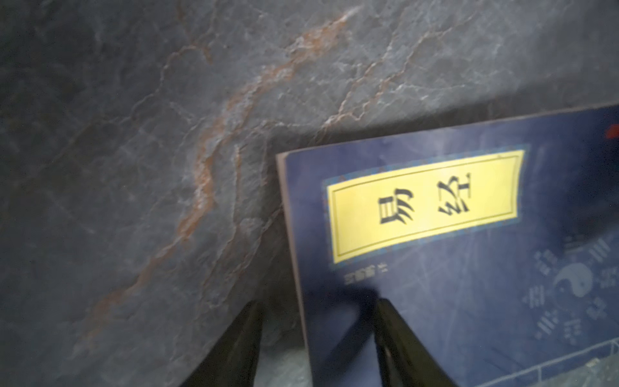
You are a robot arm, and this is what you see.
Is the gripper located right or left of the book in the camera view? Left.
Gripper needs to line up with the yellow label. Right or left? Right.
